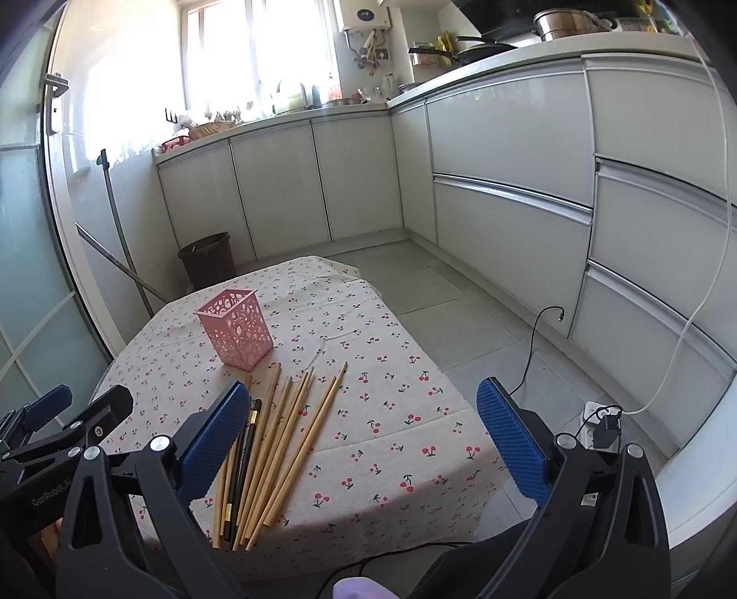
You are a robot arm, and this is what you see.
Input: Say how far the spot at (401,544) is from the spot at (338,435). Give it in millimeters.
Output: I'd say 178 millimeters.
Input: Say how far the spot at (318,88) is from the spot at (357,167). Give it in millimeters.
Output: I'd say 825 millimeters.
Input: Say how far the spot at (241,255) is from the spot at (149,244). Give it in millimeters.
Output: I'd say 500 millimeters.
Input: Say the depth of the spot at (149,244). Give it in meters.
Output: It's 0.928 meters away.
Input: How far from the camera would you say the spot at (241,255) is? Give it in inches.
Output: Estimated at 53.1 inches.
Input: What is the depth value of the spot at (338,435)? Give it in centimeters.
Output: It's roughly 28.1 centimeters from the lens.
